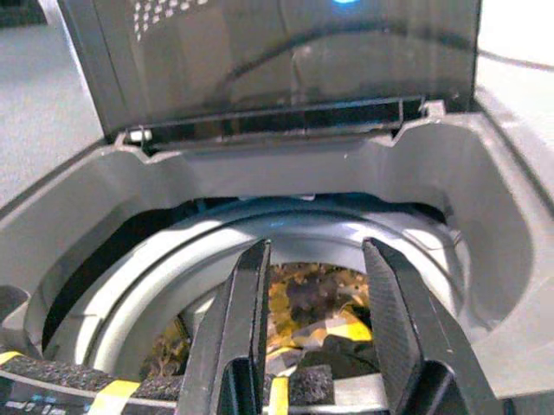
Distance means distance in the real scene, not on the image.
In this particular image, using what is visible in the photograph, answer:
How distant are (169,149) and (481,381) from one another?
1.360 feet

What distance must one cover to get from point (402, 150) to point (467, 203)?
0.081 m

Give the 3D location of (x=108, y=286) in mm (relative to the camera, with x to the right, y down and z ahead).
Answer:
(-201, 101, 414)

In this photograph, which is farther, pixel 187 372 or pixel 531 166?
pixel 531 166

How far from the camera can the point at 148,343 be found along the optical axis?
1.470ft

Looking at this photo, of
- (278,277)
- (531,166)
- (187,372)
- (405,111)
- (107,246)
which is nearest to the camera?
(187,372)

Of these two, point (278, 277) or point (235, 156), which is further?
point (278, 277)

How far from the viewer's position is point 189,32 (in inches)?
14.83

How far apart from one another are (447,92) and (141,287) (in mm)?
411

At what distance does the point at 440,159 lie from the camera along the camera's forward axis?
0.319 metres

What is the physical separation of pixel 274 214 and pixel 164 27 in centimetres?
26.8

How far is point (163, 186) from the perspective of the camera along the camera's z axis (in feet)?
1.438

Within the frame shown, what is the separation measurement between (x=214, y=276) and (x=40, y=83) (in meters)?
0.393

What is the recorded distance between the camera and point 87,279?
0.400 metres

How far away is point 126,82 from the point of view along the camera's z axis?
421mm

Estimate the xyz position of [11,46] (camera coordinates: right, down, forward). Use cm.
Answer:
(-37.1, -21.9, 48.6)

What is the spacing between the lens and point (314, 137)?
0.376 meters

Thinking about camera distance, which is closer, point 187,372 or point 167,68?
point 187,372

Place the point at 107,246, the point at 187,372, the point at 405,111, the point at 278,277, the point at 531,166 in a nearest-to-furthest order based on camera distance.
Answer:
the point at 187,372
the point at 531,166
the point at 405,111
the point at 107,246
the point at 278,277

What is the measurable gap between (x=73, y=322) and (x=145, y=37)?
325mm

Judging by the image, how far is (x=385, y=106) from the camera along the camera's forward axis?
34.8 centimetres

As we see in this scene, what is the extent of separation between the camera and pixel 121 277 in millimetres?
428

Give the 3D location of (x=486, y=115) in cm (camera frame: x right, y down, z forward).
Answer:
(18.1, -7.5, 29.8)
